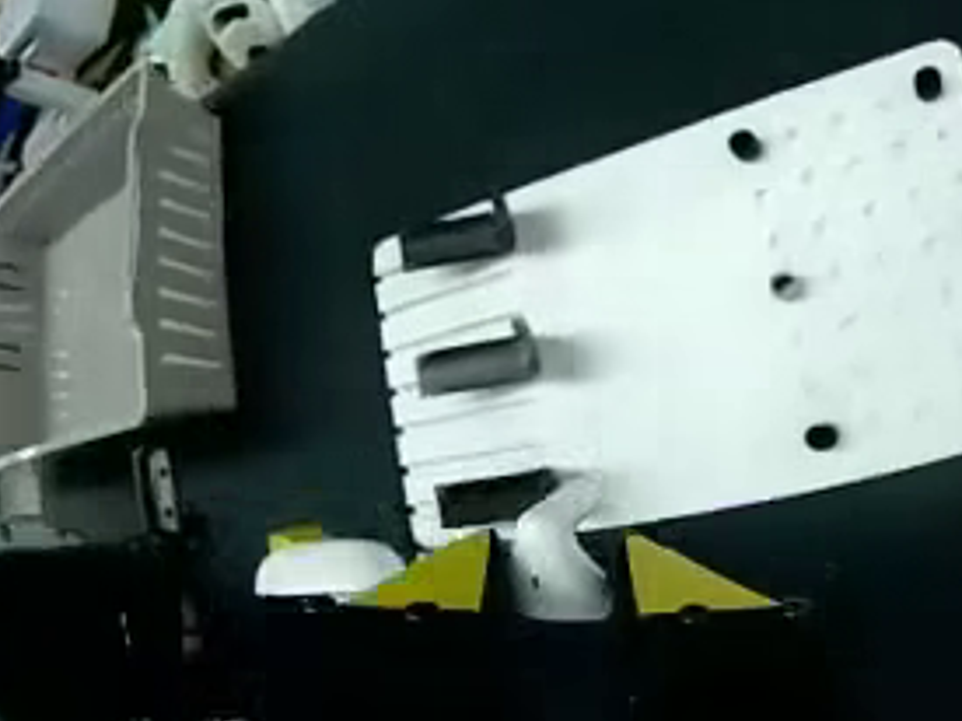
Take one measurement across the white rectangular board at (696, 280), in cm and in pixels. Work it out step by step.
True size: about 15.6 cm
Edges: (657, 141), (758, 502)
Size in pixels = sqrt((758 - 657)^2 + (502 - 141)^2) = 375 px
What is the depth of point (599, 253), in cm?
32.0
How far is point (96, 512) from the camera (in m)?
0.503
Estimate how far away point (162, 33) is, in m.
0.863
